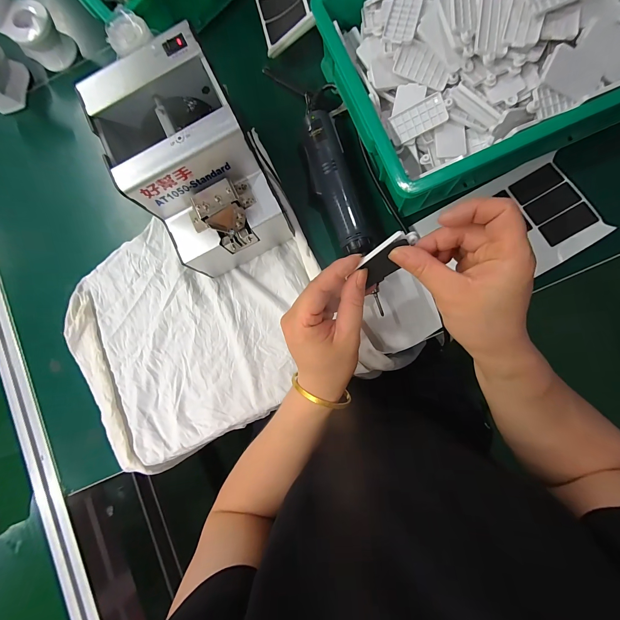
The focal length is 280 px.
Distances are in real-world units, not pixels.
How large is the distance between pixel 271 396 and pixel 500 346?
25.9 cm

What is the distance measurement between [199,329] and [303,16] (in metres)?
0.428

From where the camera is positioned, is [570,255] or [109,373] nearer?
[570,255]

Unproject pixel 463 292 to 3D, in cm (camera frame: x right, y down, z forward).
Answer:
(11.7, -1.3, 21.5)

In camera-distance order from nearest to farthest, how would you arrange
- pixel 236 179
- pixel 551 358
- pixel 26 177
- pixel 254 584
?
pixel 254 584 < pixel 236 179 < pixel 26 177 < pixel 551 358

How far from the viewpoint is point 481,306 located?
0.210 metres

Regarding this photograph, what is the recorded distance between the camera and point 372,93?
0.307 m

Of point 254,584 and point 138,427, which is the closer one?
point 254,584

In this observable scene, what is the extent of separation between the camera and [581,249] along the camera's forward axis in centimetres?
32.5

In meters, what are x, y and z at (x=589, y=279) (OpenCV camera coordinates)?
(0.859, -0.094, 0.866)

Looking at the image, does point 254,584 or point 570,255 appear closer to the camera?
point 254,584

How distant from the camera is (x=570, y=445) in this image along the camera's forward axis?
0.249m

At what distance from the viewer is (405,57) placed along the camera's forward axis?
0.996 feet

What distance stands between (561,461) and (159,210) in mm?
463

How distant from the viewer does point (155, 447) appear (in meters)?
0.368

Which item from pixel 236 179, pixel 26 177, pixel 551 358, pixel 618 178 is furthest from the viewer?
pixel 551 358

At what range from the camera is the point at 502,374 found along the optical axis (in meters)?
0.232

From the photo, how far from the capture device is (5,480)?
0.411 m

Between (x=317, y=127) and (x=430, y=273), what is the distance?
24.9cm

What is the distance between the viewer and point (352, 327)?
0.240m

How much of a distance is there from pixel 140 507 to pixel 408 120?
680 millimetres

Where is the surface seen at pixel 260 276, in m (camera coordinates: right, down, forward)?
(-0.067, -0.045, 0.379)

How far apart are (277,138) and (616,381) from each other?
3.938ft
